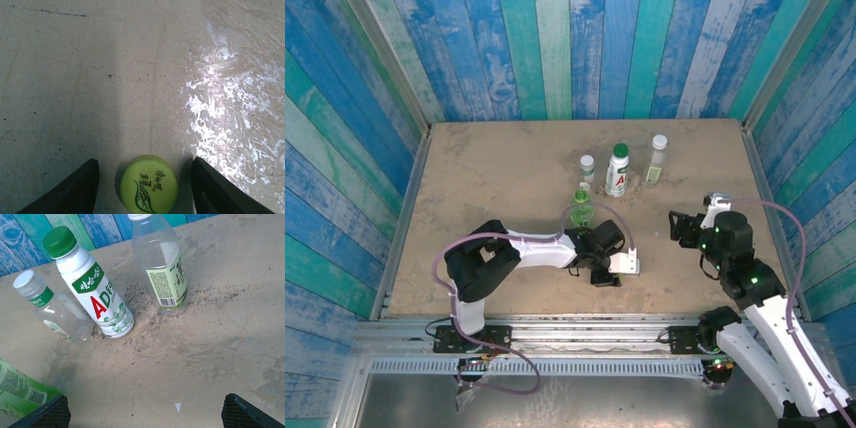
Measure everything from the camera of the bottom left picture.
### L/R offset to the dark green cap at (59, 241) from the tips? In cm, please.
left: 10.5

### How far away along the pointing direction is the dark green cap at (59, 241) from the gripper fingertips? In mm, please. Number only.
198

